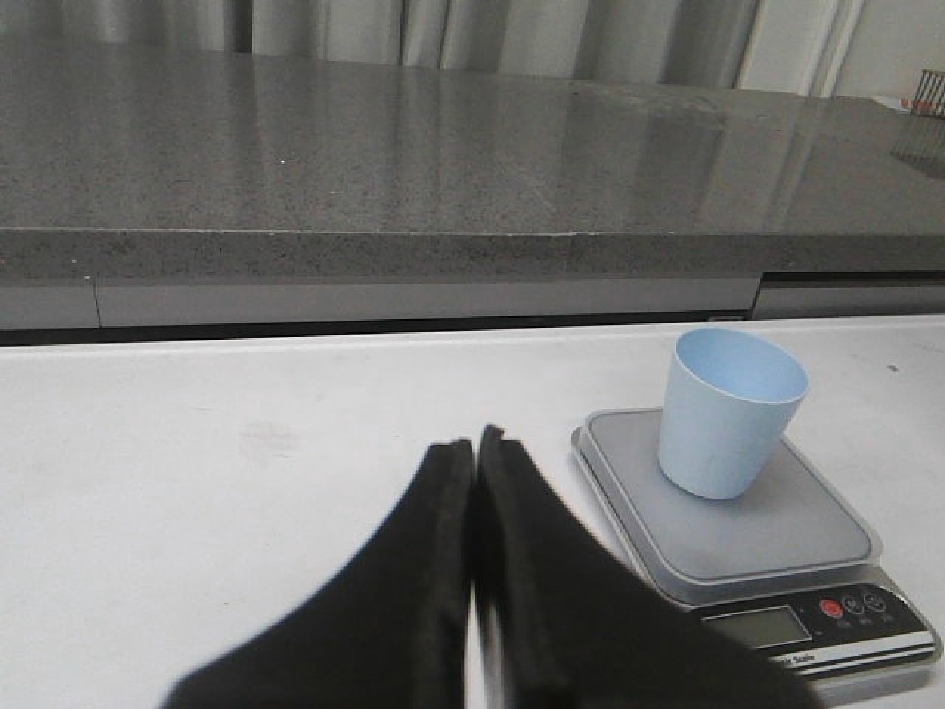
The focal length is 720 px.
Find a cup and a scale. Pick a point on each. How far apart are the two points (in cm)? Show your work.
Cup: at (703, 439), depth ≈ 41.1 cm
Scale: at (772, 564), depth ≈ 40.0 cm
Offset across the image ≈ 7.5 cm
Depth offset = 41.1 - 40.0 = 1.1 cm
Total distance = √(offset across the image² + depth offset²) = √(7.5² + 1.1²) = 7.6 cm
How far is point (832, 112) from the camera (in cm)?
119.4
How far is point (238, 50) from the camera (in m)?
1.066
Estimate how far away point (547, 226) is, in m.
0.620
